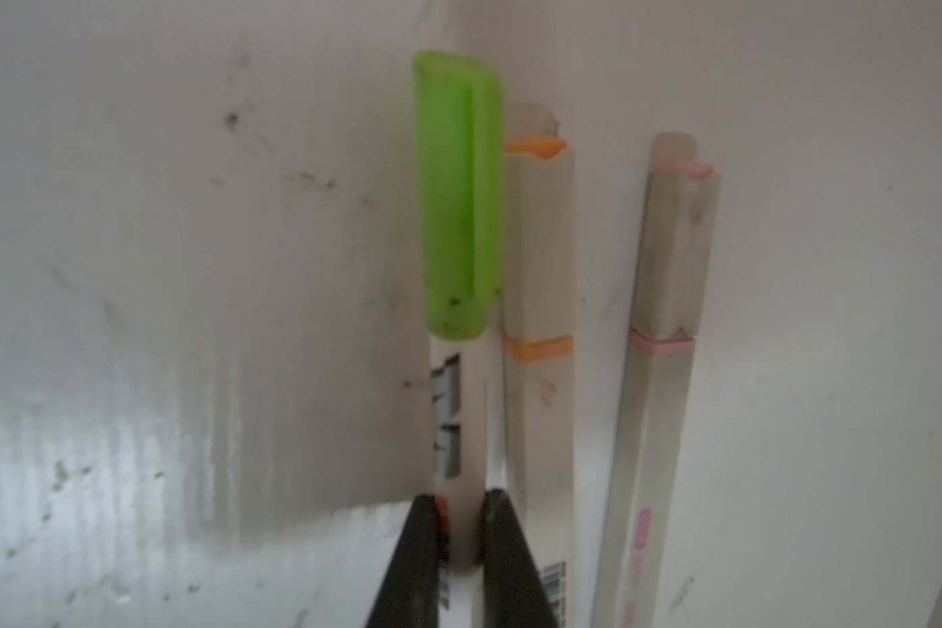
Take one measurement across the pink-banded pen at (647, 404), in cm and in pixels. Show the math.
Actual size ≈ 1.6 cm
Edges: (620, 401), (686, 410)
Size in the image = sqrt((686 - 620)^2 + (410 - 401)^2) = 67 px
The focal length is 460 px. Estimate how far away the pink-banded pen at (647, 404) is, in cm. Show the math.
Distance = focal length * actual size / size in the image = 460 * 1.6 / 67 = 11.0 cm
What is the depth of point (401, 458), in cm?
9.9
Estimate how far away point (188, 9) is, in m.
0.068
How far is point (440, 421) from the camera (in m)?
0.082
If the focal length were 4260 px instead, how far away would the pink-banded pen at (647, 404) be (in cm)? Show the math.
Distance = focal length * actual size / size in the image = 4260 * 1.6 / 67 = 101.7 cm
